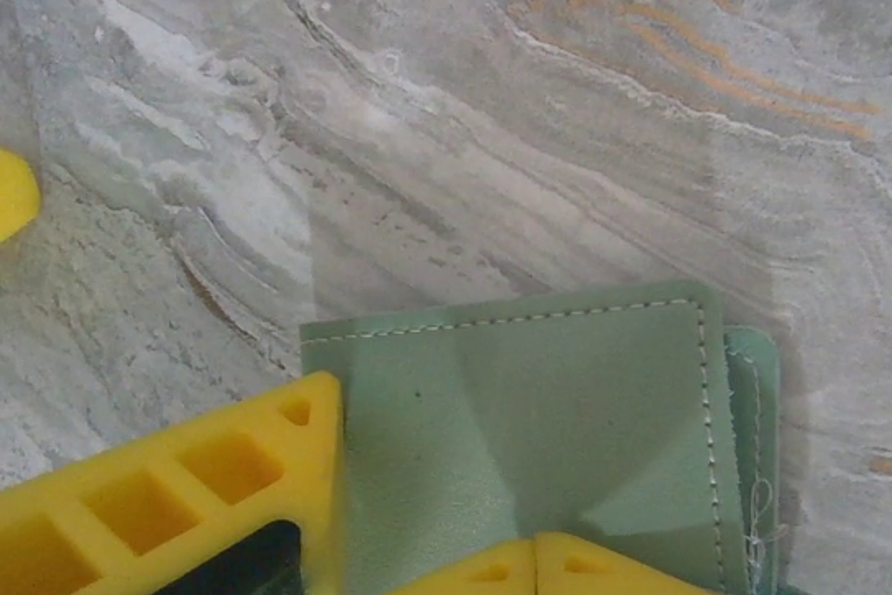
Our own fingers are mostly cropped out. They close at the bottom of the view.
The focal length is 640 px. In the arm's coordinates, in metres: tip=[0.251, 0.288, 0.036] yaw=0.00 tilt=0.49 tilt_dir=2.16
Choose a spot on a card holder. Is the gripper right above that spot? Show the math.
Card holder: at (541, 408)
Spot straight below the gripper: (568, 520)
Error right in the image ≈ 0.000 m
Error up in the image ≈ 0.022 m
Image right, in the arm's axes = (cos(yaw), sin(yaw)) = (cos(0.00), sin(0.00)) = (1.000, 0.000)
Image up, in the arm's axes = (-sin(yaw), cos(yaw)) = (0.000, 1.000)
Move = error right × image right + error up × image up = 0.000 × (1.000, 0.000) + 0.022 × (0.000, 1.000) = (0.000, 0.022) m
Goal = tip + move = (0.251, 0.288) + (0.000, 0.022) = (0.251, 0.310) m
Distance to move = √(0.000² + 0.022²) = 0.022 m
Lined up (within 0.02 m)? 0.022 ≥ 0.02, so no
